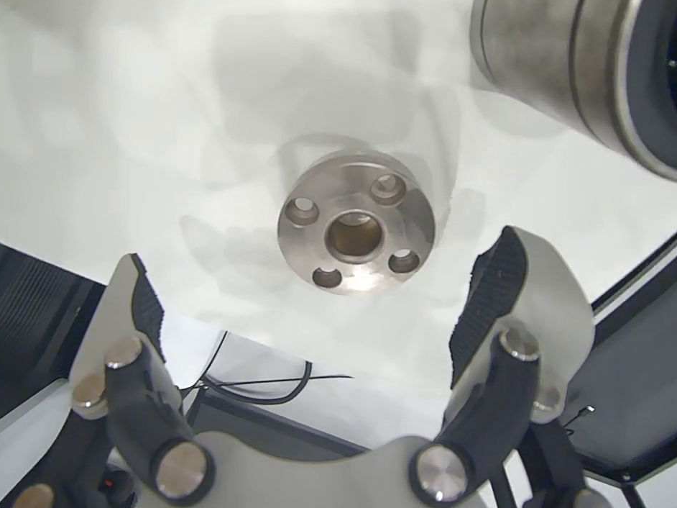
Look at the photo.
[request] More than 0.02 meters wide: is that true of the round metal flange @ (355,243)?
[reply] Yes
[request] Estimate depth: the round metal flange @ (355,243). In m, please. Tell me briefly.
[reply] About 0.120 meters.
[request] how far is the metal cylinder @ (596,35) from the round metal flange @ (355,243) in real life
In m, please. Tell me briefly.
[reply] Best guess: 0.085 meters.
